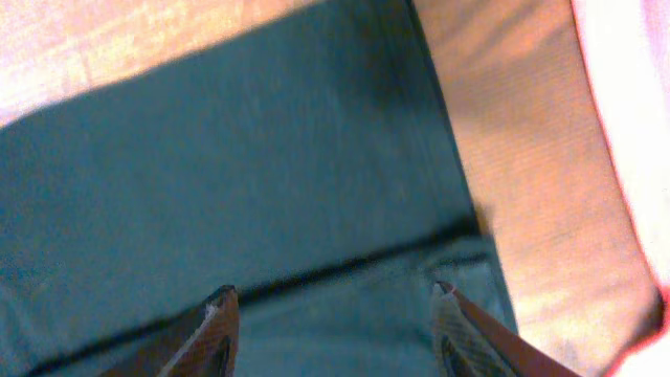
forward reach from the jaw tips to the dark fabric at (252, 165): 154 millimetres
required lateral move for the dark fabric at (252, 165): Left
